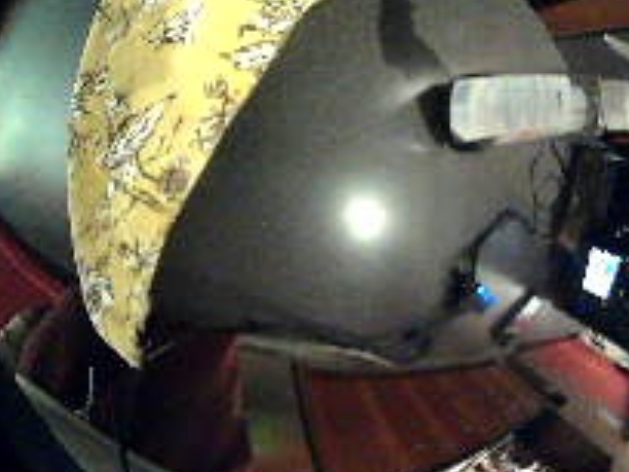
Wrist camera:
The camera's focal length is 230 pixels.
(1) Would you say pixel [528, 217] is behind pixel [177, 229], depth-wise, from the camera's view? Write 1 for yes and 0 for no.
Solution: 1
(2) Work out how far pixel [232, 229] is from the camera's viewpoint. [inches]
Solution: 9.0
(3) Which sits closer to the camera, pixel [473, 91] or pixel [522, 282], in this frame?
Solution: pixel [473, 91]
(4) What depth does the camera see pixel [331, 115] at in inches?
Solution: 8.0
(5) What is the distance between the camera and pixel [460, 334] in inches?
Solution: 14.4
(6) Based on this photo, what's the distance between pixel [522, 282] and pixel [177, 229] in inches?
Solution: 23.0
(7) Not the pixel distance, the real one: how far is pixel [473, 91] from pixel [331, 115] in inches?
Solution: 5.6
